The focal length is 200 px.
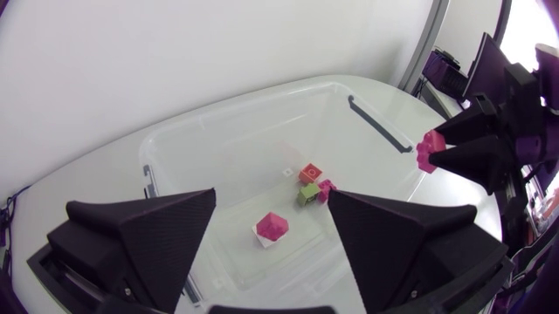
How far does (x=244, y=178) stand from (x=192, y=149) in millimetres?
105

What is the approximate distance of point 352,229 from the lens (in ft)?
0.272

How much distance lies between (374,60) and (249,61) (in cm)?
73.4

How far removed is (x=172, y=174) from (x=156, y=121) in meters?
0.299

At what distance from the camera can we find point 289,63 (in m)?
0.572

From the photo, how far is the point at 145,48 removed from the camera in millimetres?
299

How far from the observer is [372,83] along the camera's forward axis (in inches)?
28.26

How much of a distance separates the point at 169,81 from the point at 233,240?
0.351m

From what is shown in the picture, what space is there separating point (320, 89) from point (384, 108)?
1.486 ft

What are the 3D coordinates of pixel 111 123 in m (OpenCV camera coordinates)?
(-0.367, -0.043, 0.344)

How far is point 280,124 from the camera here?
268mm

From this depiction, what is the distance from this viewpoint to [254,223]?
0.973 feet

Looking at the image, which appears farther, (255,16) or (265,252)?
(255,16)

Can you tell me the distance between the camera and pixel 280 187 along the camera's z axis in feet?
1.142

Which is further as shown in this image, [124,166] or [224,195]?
[124,166]

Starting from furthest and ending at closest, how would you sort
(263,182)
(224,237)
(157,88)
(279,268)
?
(157,88) > (263,182) > (224,237) > (279,268)

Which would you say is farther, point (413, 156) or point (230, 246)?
point (230, 246)

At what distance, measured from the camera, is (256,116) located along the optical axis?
0.770 ft

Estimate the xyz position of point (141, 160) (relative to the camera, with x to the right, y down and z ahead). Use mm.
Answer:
(-121, 17, 156)

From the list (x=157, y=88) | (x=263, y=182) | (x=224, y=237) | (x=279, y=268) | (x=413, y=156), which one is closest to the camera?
(x=413, y=156)

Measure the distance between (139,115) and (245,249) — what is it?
373 millimetres

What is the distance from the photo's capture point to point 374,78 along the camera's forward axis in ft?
3.305

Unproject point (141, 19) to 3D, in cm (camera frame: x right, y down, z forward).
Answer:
(-23.8, -22.6, 25.4)
